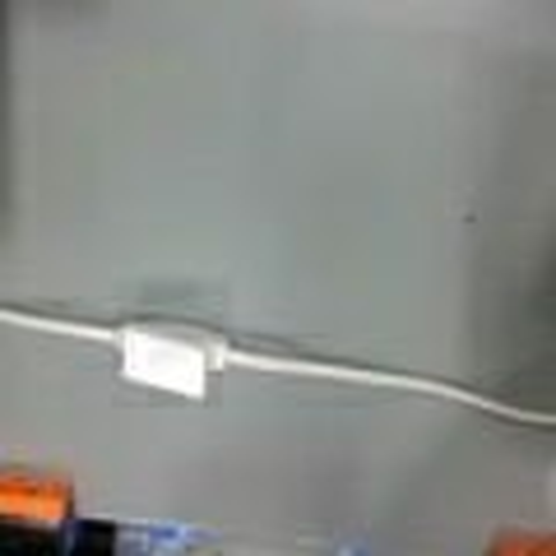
Can you estimate how far the inline switch at (169, 359) is from the point at (233, 312) in cm?
Answer: The estimated distance from the inline switch at (169, 359) to the point at (233, 312) is 4.2 centimeters.
Can you estimate how far the point at (257, 428) is from the point at (192, 525) in cm?
Answer: The estimated distance from the point at (257, 428) to the point at (192, 525) is 8.7 centimeters.
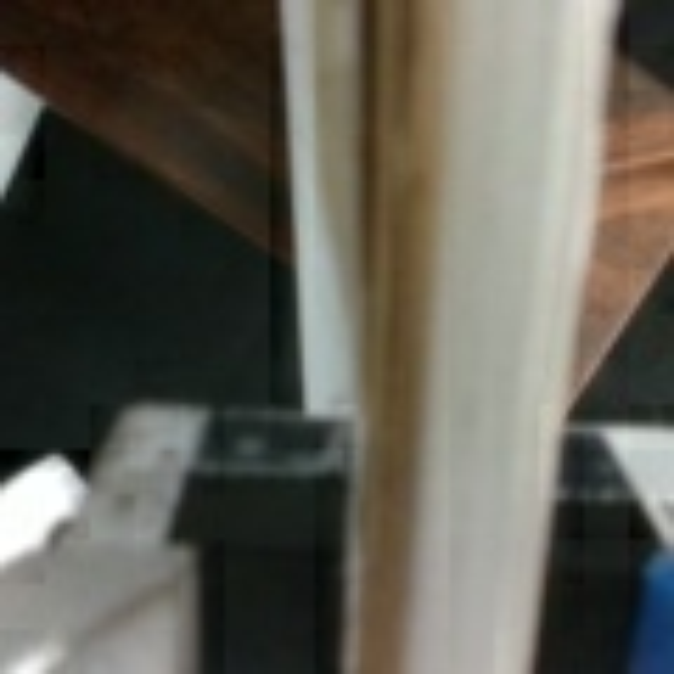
Can you estimate how far the point at (255, 165) is from the point at (58, 379) in cm?
Answer: The estimated distance from the point at (255, 165) to the point at (58, 379) is 28.0 centimeters.
Can you estimate how far the point at (8, 390) is from the point at (165, 373) in cm?
Answer: The estimated distance from the point at (8, 390) to the point at (165, 373) is 10.7 centimeters.
